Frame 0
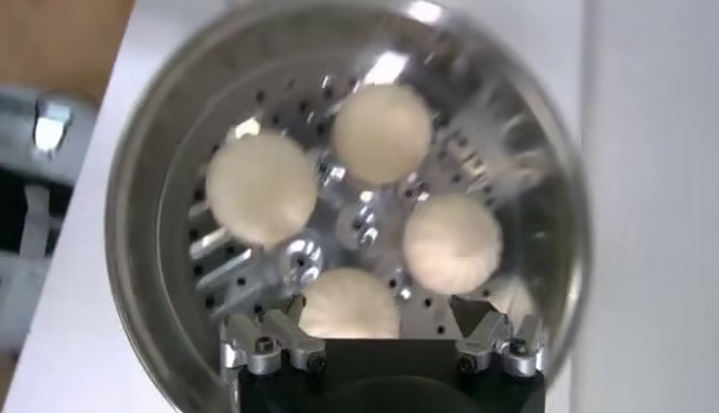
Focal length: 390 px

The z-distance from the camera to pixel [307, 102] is 313 mm.
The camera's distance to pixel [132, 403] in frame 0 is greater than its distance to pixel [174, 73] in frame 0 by 146 mm.
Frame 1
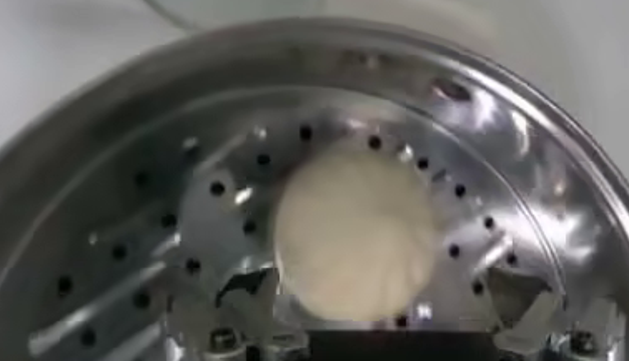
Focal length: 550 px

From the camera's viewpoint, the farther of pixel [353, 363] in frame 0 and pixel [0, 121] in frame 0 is pixel [0, 121] in frame 0.
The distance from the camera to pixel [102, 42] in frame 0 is 1108 mm.
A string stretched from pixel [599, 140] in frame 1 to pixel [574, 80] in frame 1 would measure 57 mm.
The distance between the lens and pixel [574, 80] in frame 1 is 466 mm.
